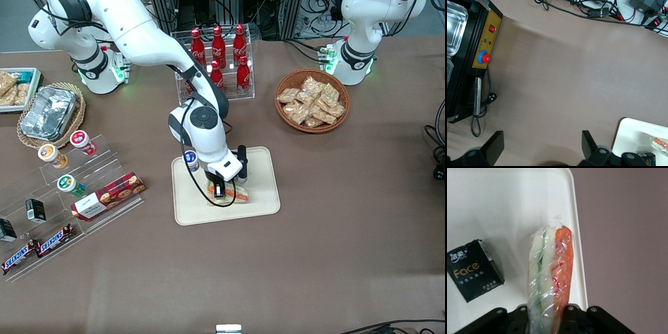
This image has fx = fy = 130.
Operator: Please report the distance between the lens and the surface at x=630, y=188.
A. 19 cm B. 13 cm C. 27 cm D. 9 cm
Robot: C.
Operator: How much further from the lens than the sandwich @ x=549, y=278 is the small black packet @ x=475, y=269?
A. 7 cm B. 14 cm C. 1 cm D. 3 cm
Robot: A.
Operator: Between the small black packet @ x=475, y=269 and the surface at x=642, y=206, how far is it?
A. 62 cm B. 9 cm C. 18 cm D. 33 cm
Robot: D.
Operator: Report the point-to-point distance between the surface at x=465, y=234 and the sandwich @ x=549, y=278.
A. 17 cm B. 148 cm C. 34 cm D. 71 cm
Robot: A.
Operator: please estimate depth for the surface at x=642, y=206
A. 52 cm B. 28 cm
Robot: B.
